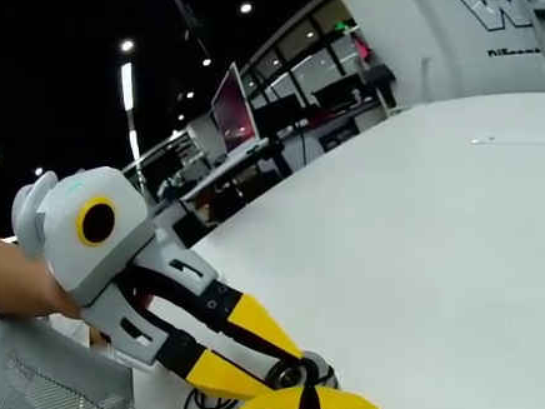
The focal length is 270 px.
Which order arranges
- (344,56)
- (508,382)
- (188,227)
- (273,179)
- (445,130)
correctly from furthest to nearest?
(188,227) → (344,56) → (273,179) → (445,130) → (508,382)

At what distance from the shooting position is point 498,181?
20.7 centimetres

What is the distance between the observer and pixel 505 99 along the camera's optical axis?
1.710 ft

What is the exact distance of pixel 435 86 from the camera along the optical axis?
1.618 meters

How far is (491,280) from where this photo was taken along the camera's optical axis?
4.70 inches

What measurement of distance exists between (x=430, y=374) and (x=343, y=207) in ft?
0.854

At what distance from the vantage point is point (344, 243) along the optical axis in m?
0.256

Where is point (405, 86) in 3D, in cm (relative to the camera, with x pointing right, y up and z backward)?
(106.2, 105.7, -189.3)

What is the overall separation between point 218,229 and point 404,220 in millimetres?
438

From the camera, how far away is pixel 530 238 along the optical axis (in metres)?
0.124

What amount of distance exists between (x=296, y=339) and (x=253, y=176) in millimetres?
2645

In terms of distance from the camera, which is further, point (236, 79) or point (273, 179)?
point (273, 179)

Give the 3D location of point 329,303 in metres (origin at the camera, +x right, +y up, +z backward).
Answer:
(0.043, -0.074, -0.187)

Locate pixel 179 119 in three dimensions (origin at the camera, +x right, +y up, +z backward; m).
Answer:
(-1.805, 1.689, -4.735)

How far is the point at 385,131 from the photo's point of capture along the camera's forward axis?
0.670 metres

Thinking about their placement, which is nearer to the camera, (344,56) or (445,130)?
(445,130)

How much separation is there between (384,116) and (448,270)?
2406 mm

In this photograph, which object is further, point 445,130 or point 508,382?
point 445,130

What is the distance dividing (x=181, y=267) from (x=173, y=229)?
3.567 m

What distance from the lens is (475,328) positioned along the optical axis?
0.100 metres

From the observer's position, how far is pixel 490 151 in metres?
0.275

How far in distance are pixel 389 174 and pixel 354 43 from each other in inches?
90.70

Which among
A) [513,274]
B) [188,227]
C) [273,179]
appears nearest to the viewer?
[513,274]
